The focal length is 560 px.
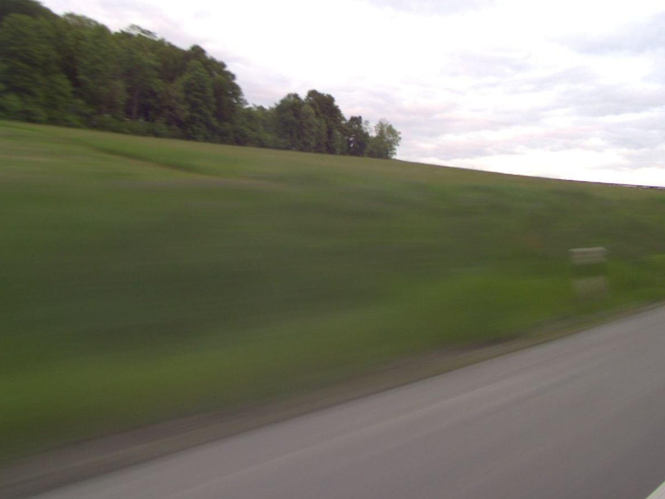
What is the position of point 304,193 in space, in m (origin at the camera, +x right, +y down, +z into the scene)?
(-0.56, -1.08, 11.09)

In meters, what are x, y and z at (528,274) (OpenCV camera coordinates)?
(3.71, 0.43, 11.04)

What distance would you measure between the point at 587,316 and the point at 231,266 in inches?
204

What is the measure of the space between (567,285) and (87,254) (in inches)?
292

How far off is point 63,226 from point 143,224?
47.1 inches

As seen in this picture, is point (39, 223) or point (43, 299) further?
point (39, 223)

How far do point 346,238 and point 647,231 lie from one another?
13.2 meters

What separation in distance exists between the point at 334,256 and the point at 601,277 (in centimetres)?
567

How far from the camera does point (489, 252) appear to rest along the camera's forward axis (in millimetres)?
11123

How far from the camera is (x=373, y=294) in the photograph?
7.97 metres

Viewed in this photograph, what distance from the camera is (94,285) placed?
237 inches

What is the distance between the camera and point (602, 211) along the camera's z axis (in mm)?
19197

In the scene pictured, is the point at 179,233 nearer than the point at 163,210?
Yes

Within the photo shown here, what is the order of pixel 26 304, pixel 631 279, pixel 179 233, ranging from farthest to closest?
pixel 631 279 → pixel 179 233 → pixel 26 304

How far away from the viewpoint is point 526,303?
8444 millimetres

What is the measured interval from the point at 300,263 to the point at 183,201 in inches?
98.3

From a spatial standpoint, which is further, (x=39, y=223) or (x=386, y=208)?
(x=386, y=208)

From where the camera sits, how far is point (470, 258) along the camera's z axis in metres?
10.8

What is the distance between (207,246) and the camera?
24.5 ft

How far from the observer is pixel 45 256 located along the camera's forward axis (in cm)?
614

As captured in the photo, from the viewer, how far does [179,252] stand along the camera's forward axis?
730cm

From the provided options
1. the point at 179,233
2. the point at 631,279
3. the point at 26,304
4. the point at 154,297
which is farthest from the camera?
the point at 631,279

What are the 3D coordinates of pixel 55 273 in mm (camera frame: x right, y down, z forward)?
(-3066, 260, 6062)
